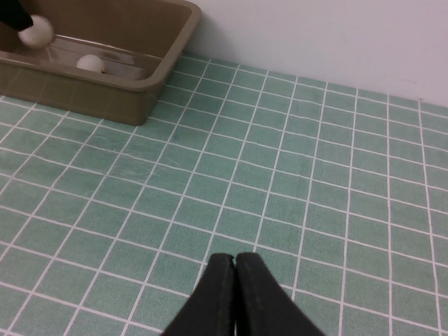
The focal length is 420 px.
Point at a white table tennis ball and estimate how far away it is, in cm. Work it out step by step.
Location: (35, 36)
Edge pixels: (28, 46), (48, 19)
Apparent size = √((48 − 28)² + (46 − 19)²) = 34 px
Physical size ≈ 4.3 cm
Distance from the camera = focal length × physical size / apparent size = 420 × 4.3 / 34 = 53.1 cm
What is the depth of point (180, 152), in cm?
55.6
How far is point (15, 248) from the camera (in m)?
0.437
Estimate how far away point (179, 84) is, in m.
0.658
